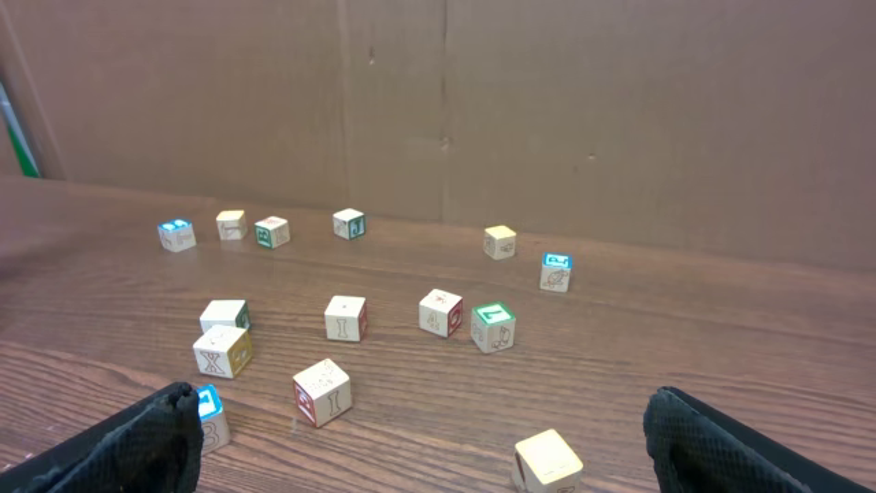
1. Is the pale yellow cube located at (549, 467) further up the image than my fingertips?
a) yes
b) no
b
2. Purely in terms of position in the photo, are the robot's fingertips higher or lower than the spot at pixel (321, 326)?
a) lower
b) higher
a
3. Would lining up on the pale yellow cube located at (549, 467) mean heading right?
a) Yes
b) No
a
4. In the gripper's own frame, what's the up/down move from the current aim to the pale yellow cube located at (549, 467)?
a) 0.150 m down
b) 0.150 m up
a
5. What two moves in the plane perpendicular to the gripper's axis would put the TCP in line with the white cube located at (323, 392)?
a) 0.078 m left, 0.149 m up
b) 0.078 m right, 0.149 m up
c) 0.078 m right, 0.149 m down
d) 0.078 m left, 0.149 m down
d
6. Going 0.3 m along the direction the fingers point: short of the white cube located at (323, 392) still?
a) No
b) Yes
a
